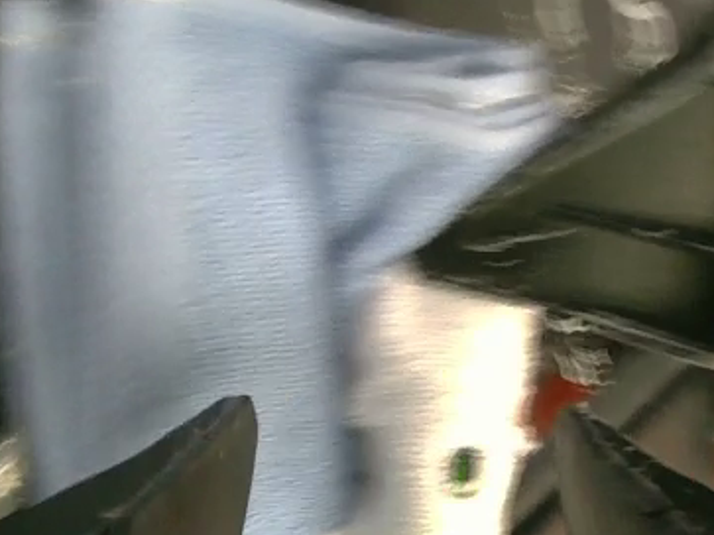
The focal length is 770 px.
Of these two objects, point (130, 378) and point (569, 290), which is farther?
point (569, 290)

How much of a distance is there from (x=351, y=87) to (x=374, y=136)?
0.011m

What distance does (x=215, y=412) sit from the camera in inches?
5.19

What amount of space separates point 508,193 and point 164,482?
0.337 feet

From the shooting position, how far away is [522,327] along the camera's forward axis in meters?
0.181

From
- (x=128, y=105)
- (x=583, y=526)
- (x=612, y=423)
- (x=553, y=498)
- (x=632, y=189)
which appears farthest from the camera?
(x=612, y=423)

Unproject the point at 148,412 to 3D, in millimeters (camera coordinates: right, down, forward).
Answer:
(-41, 29, 153)

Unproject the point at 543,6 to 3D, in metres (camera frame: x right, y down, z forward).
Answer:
(0.060, -0.083, 0.247)

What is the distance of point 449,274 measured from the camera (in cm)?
17.8

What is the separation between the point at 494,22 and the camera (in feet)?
0.759

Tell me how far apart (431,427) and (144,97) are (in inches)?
3.50

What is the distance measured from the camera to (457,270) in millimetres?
178

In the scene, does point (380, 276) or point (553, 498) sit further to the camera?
point (553, 498)

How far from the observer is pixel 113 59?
14.0 centimetres

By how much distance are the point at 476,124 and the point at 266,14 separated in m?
0.048

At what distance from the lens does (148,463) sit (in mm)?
105

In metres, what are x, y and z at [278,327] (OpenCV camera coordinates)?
(-0.017, 0.013, 0.165)

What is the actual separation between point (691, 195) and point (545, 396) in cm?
14.1

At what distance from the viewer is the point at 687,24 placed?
31.2 cm

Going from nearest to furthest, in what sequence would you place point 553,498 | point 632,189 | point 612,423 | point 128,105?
point 128,105 < point 632,189 < point 553,498 < point 612,423

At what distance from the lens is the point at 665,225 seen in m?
0.163

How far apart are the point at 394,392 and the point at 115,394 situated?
5.8 cm

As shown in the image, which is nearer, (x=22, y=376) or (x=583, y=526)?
(x=583, y=526)
